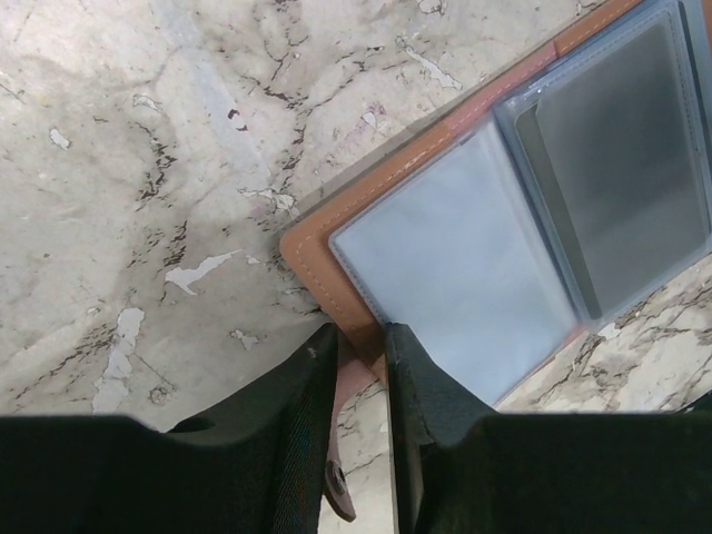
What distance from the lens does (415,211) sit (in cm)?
14.2

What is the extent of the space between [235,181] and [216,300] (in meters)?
0.035

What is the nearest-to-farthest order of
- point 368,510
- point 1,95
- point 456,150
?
point 1,95 → point 456,150 → point 368,510

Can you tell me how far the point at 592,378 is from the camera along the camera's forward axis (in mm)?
201

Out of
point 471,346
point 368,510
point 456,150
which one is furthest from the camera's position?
point 368,510

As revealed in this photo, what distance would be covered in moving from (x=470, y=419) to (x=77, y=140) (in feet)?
0.355

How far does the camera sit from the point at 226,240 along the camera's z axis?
13.6cm

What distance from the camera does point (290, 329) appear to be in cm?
15.1

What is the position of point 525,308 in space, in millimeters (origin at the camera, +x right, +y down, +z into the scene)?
(59, 14, 164)

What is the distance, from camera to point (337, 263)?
142 mm

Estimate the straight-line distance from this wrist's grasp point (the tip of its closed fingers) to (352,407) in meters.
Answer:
0.035

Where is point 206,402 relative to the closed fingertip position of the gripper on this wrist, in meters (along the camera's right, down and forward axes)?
(-0.048, 0.021, 0.002)

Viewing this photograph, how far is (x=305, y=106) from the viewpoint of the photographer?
129 millimetres

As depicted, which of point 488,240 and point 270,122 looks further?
point 488,240

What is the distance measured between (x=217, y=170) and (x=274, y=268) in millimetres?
32

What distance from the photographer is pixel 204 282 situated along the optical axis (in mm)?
138

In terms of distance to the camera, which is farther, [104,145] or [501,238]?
[501,238]

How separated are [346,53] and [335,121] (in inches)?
0.69

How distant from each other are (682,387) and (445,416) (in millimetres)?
210

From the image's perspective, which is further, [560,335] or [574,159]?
[560,335]

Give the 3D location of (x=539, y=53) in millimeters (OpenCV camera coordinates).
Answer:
(55, -64, 141)

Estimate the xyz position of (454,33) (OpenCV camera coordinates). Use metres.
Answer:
(0.028, -0.065, 0.133)

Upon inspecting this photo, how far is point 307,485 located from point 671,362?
201mm

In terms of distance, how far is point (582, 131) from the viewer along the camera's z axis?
14.4cm

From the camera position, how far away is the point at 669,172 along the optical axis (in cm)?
15.6

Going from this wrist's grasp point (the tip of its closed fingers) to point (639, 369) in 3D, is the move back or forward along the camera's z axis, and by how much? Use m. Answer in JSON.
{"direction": "forward", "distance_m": 0.059}

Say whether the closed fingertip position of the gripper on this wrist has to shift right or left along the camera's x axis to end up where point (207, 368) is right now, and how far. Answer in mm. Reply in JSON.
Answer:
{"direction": "left", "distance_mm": 46}
